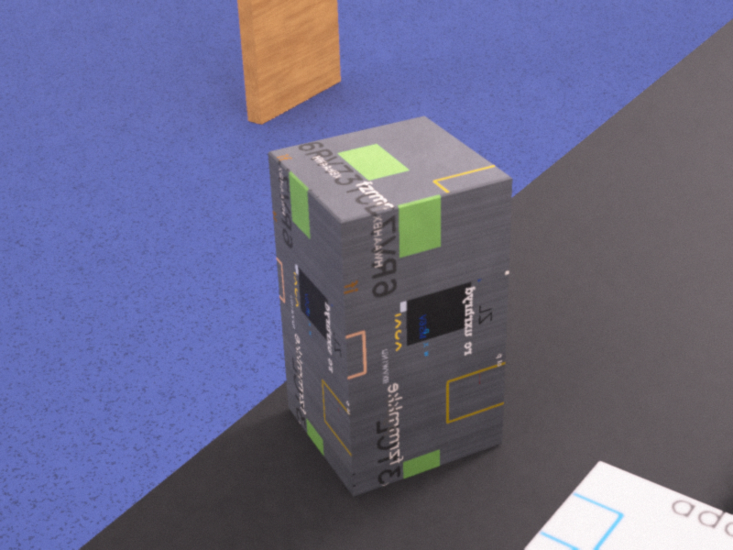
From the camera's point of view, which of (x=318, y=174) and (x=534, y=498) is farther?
(x=534, y=498)

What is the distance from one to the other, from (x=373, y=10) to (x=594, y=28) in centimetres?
70.7

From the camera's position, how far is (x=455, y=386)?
494 millimetres

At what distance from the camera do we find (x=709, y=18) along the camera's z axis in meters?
3.527

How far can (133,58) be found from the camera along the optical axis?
3380 mm

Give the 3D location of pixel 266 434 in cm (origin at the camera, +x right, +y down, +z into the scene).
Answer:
(-4.7, 7.4, 53.6)

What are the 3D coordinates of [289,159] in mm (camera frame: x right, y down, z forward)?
(-32, -48, 475)

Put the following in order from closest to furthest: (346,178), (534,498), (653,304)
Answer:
(346,178) < (534,498) < (653,304)

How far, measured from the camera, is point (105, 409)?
6.335 ft

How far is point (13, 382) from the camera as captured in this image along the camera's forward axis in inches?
78.90

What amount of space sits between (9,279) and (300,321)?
6.343 feet

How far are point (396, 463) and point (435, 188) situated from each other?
0.127 m

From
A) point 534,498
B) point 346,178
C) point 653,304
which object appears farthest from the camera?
point 653,304

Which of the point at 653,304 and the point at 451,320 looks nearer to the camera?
the point at 451,320

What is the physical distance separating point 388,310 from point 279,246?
6.8 cm

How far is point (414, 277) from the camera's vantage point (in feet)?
1.494

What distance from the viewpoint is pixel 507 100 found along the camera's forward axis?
9.918ft

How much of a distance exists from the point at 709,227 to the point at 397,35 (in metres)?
2.879

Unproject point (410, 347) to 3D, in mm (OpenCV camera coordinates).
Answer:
(18, 30, 472)

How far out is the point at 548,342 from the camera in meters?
0.593

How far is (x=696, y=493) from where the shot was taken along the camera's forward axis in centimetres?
49.3

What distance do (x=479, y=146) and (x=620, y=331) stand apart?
2214 mm
